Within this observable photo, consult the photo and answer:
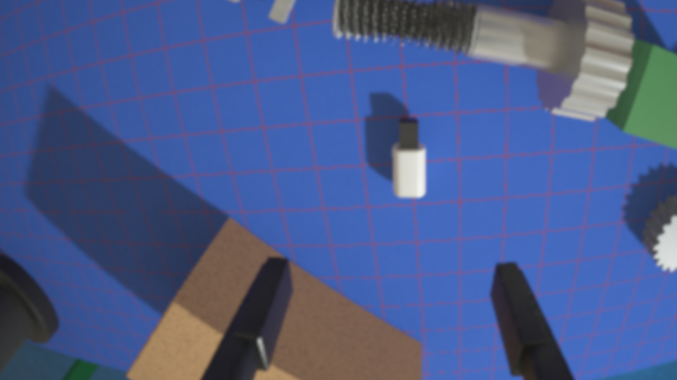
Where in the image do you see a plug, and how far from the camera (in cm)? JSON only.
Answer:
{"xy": [409, 159], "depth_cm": 17.0}

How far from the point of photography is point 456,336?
0.756 ft

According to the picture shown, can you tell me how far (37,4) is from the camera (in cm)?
17.5

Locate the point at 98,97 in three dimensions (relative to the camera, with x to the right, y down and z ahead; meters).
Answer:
(-0.130, -0.046, 0.194)

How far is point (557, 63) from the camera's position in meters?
0.12

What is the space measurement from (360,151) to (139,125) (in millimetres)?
116

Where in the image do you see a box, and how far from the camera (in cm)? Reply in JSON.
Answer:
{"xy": [316, 365], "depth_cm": 17.8}

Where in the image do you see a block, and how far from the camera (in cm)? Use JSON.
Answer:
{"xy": [657, 95], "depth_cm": 12.2}

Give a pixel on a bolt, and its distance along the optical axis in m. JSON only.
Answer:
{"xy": [512, 38], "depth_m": 0.119}

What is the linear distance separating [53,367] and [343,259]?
281.0 centimetres

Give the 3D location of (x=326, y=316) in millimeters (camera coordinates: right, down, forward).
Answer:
(-7, 64, 205)

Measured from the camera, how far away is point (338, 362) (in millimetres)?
187

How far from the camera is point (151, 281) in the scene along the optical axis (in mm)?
251

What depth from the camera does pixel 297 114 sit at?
18.0 cm

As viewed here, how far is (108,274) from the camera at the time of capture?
0.845 feet

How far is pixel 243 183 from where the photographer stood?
202 mm
